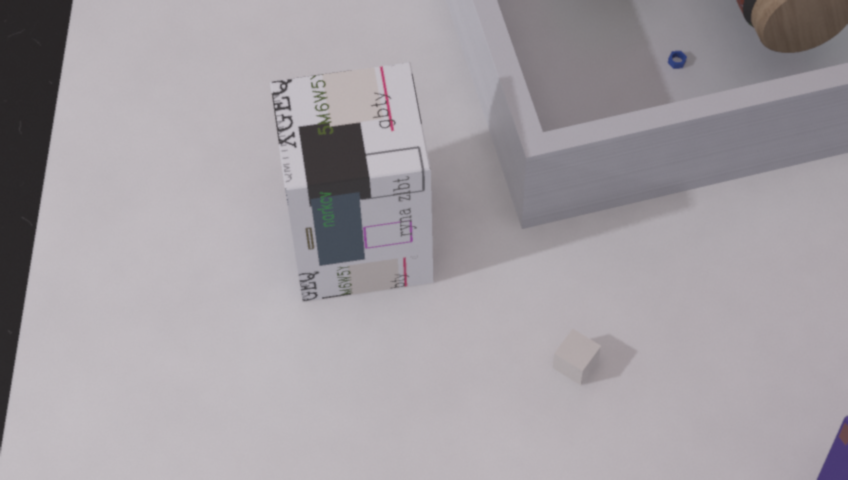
real distance the nut at pixel (677, 55) to the box at pixel (355, 180):
26 cm
real distance pixel (826, 61) to pixel (606, 77):
13 cm
real distance pixel (828, 121) to pixel (637, 445):
21 cm
real distance pixel (555, 53) to pixel (629, 304):
17 cm
the nut at pixel (677, 55) range from camera:
108 cm
